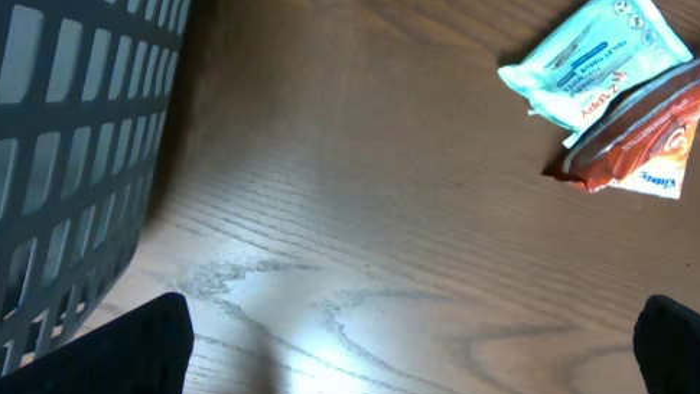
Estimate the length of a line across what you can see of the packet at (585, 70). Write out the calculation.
True span ≈ 12.6 cm
Endpoints: (534, 113), (659, 10)
Span in the image = √((659 - 534)² + (113 - 10)²) = 162 px
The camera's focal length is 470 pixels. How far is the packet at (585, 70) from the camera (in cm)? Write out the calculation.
Distance from the camera = focal length × true span / span in the image = 470 × 12.6 / 162 = 36.6 cm
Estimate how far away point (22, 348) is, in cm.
17.1
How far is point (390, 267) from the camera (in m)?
0.36
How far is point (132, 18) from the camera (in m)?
0.20
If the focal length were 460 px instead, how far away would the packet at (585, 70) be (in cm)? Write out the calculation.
Distance from the camera = focal length × true span / span in the image = 460 × 12.6 / 162 = 35.8 cm
